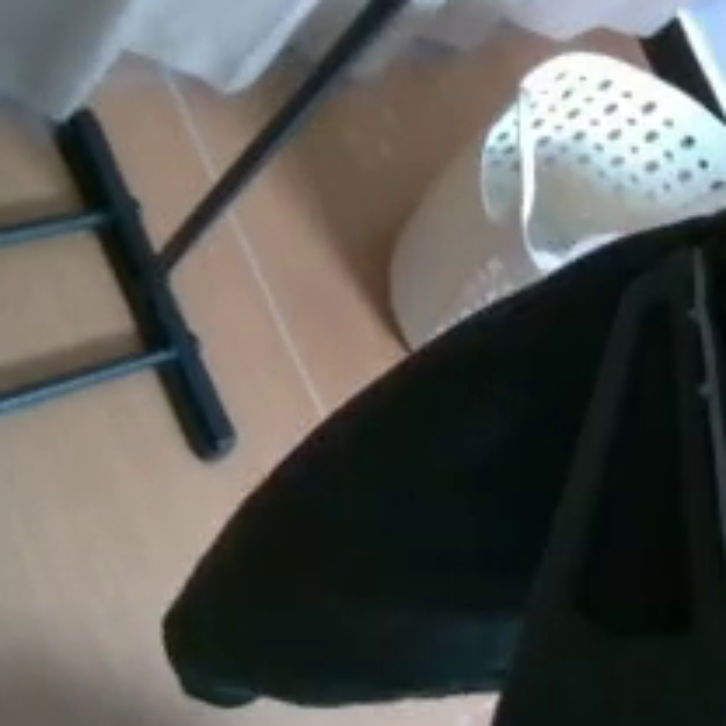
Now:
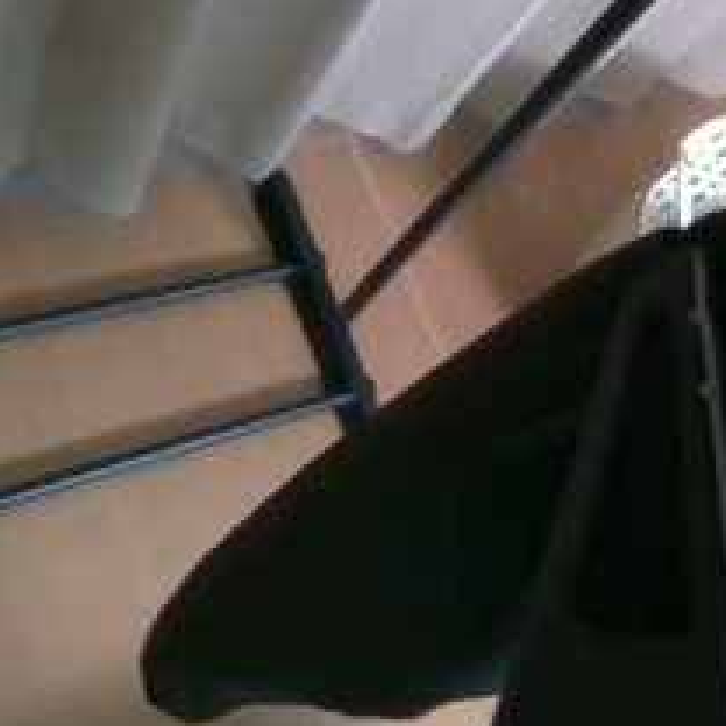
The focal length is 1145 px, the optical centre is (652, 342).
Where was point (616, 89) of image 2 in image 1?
[456, 30]
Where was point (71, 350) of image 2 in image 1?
out of view
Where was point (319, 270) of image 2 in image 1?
[133, 217]
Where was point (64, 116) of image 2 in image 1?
out of view
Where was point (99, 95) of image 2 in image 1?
out of view
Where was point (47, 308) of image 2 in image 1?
out of view
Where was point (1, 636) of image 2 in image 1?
out of view
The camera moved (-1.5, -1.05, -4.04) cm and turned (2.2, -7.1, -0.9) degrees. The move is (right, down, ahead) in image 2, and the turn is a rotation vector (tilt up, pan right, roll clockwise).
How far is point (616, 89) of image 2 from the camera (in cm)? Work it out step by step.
Same point in image 1: (456, 30)
Lens distortion: small
Corrected for the turn = (456, 30) rotated by (-2.2, 7.1, 0.9) degrees = (605, 79)
Parallax in x = 605 - 616 = -11 px
Pixels from centre = 605 - 652 = -47 px
Depth = (focal length * move right - pixels from centre * move ahead) / parallax = (1145 * (-1.5) - (-47) * (-4.04)) / (-11) = (-1717.5 - 189.88) / (-11) = -1907.38 / (-11) = 173.4 cm
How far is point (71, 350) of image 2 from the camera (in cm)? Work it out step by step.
Same point in image 1: out of view, so can't triangulate
Depth ≈ 118.7 cm
